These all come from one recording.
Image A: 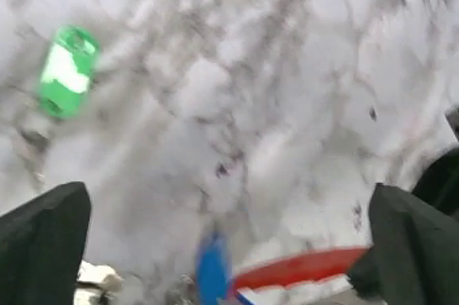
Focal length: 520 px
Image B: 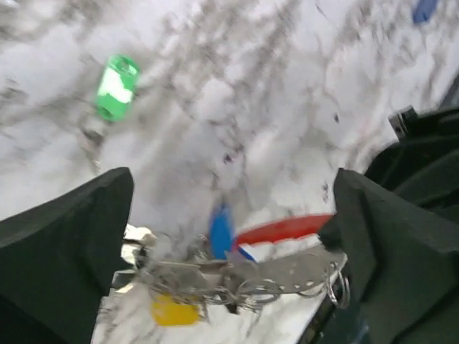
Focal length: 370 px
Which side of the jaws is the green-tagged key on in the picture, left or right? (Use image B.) left
